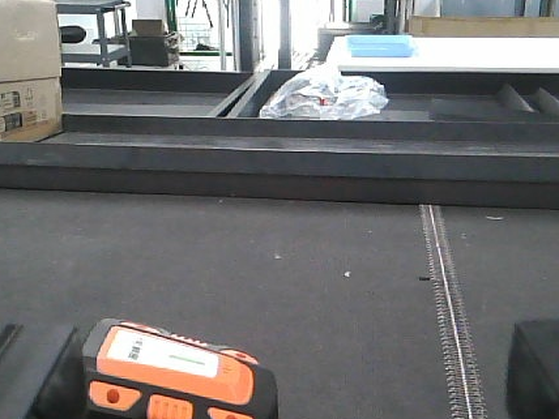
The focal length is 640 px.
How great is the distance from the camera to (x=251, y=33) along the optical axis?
194.1 cm

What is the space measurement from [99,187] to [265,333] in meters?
0.46

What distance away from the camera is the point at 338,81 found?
5.650 feet

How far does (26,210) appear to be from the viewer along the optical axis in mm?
947

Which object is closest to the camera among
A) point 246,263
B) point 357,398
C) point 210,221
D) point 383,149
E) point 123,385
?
point 123,385

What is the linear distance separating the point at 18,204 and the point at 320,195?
1.473 ft

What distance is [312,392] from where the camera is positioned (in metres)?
0.58

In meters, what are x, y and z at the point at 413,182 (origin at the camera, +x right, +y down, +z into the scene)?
(0.193, -0.040, 0.929)

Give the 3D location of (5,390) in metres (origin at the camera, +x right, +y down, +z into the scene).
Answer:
(-0.037, 0.025, 0.090)

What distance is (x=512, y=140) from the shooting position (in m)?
1.14

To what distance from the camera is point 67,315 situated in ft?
2.28

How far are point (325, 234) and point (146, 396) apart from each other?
555mm

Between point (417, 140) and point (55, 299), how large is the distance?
0.70 m

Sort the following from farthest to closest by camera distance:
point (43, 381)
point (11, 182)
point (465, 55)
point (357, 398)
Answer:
1. point (465, 55)
2. point (11, 182)
3. point (357, 398)
4. point (43, 381)

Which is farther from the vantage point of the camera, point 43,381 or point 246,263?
point 246,263

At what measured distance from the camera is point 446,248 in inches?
32.12

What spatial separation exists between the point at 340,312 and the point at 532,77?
1439 millimetres

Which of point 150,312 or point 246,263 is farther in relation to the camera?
point 246,263

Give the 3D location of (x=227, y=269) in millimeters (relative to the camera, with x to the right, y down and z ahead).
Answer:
(-62, 71, 775)

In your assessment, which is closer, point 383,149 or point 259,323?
point 259,323

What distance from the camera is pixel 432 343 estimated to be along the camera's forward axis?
2.088ft

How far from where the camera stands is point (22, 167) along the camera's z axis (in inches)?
39.57

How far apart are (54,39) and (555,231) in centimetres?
92.5
